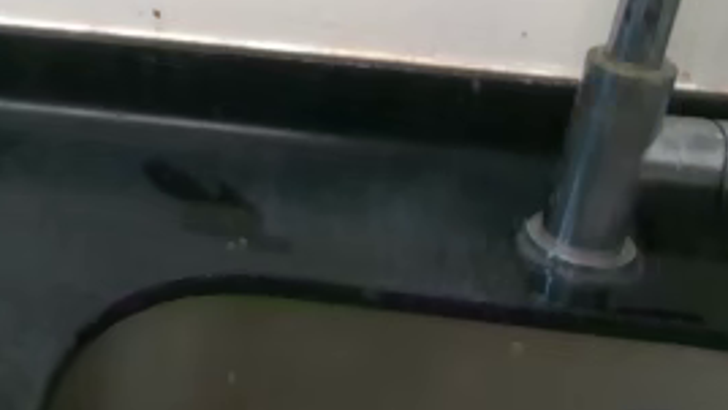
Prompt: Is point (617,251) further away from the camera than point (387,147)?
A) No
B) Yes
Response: A) No

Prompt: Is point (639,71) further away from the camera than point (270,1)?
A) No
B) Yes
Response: A) No

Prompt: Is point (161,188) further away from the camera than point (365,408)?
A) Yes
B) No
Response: A) Yes

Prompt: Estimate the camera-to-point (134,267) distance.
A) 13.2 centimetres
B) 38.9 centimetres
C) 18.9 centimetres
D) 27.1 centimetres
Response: B) 38.9 centimetres

